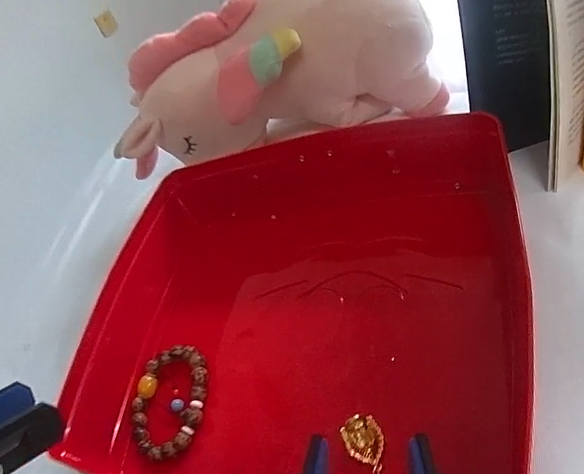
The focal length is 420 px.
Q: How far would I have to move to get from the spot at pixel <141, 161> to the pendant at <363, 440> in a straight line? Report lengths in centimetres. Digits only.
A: 34.9
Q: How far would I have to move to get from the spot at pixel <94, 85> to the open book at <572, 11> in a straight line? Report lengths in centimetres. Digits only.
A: 144.2
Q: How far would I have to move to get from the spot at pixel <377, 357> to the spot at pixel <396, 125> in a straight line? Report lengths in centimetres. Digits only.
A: 14.4
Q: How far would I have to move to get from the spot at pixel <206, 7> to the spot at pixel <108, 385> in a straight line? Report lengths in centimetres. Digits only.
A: 176.0
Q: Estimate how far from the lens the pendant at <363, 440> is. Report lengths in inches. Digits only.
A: 7.4
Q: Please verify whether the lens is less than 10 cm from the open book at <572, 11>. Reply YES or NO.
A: NO
